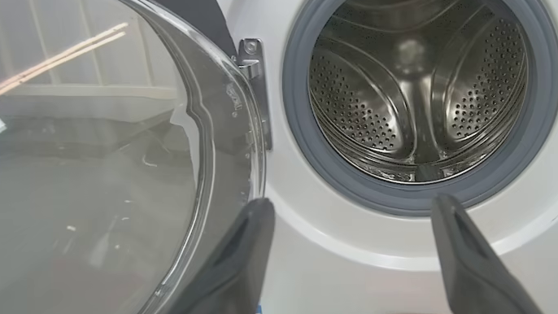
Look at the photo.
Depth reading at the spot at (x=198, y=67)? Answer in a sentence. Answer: The spot at (x=198, y=67) lies at roughly 14.0 inches from the camera.
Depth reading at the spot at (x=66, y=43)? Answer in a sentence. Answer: The spot at (x=66, y=43) lies at roughly 11.1 inches from the camera.
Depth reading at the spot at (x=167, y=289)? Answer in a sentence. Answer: The spot at (x=167, y=289) lies at roughly 15.6 inches from the camera.
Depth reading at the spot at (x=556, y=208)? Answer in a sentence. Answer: The spot at (x=556, y=208) lies at roughly 17.8 inches from the camera.
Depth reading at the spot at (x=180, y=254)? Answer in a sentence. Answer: The spot at (x=180, y=254) lies at roughly 16.1 inches from the camera.
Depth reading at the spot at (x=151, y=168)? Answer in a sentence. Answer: The spot at (x=151, y=168) lies at roughly 14.4 inches from the camera.
